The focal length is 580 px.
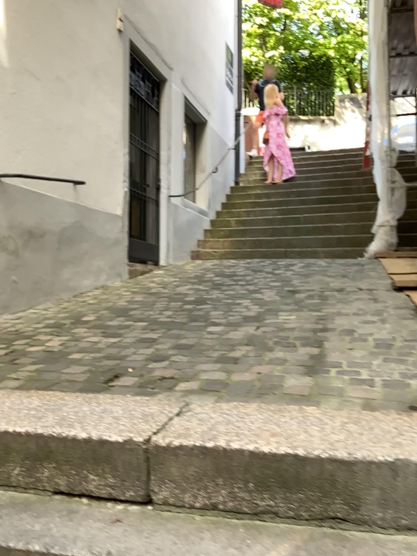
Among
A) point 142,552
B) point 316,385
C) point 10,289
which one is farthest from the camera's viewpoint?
point 10,289

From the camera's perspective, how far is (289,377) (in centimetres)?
202

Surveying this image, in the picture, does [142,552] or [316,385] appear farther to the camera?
[316,385]

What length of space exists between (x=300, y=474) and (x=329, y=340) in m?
1.25

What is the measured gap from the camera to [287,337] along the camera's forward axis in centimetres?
266

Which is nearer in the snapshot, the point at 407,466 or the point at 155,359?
the point at 407,466

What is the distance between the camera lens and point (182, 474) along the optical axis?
57.1 inches

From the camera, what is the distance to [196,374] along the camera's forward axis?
2.12 meters

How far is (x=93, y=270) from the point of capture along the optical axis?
15.4ft

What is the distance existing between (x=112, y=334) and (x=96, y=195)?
2.08 metres

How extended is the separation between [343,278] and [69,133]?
2.38m

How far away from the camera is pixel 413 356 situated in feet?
7.29

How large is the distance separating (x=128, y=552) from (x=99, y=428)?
1.30ft

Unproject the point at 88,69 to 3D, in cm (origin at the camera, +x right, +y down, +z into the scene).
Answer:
(-95, -166, 455)

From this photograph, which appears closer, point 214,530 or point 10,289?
point 214,530

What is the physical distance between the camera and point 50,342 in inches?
109

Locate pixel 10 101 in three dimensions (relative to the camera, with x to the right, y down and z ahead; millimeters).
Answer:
(-1242, -1109, 3606)

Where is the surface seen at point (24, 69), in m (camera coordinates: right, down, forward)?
(-1.20, -1.36, 3.75)

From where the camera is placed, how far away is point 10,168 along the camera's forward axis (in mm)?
3625

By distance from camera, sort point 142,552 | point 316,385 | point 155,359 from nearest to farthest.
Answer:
point 142,552 < point 316,385 < point 155,359

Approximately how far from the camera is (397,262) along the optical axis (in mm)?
4966

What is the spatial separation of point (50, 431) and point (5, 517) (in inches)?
9.2

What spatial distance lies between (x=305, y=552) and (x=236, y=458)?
0.27 metres
